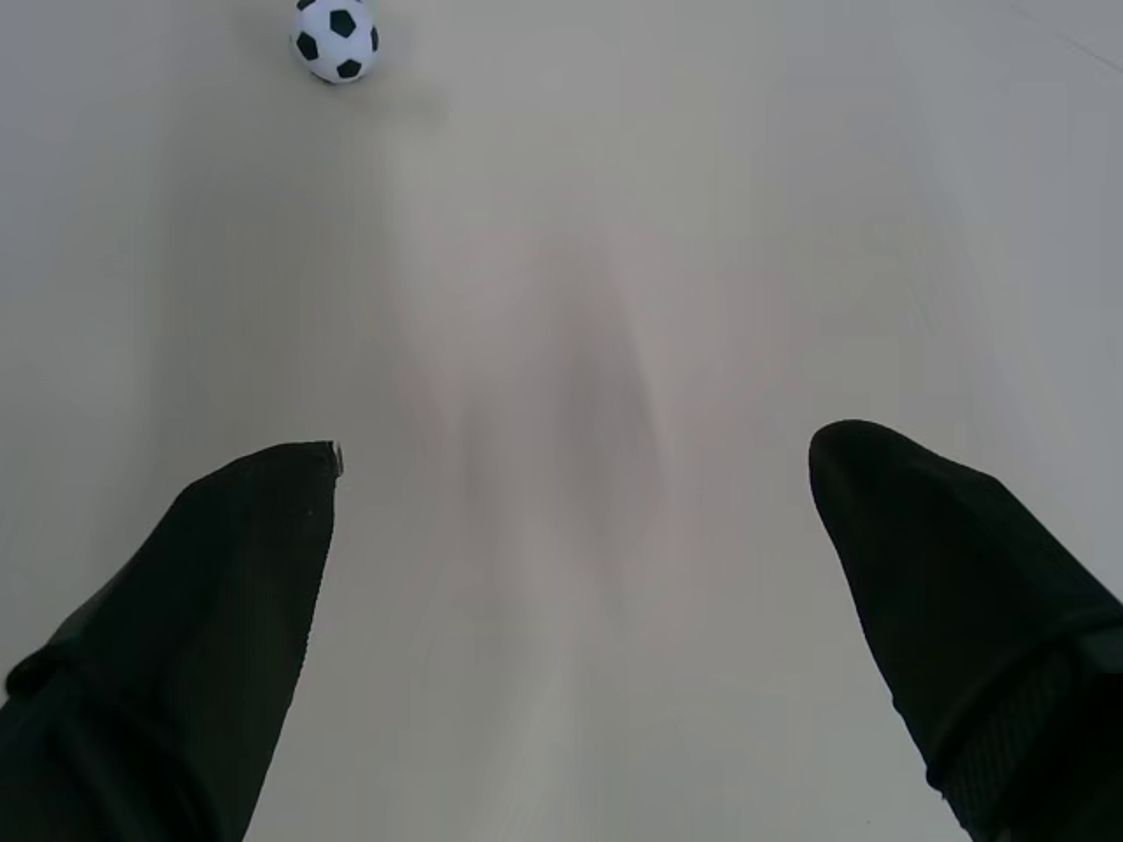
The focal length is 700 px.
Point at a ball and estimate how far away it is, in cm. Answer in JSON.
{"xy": [334, 39], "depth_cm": 16.7}
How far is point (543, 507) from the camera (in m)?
0.161
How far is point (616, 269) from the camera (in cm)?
18.9
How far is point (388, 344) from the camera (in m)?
0.168
